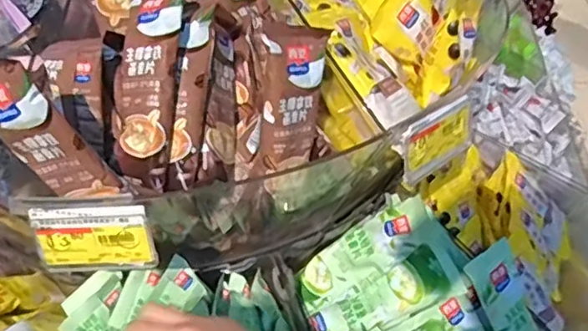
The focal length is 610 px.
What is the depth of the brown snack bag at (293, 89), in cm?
46.2
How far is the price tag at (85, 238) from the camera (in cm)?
40.6
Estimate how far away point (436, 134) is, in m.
0.465
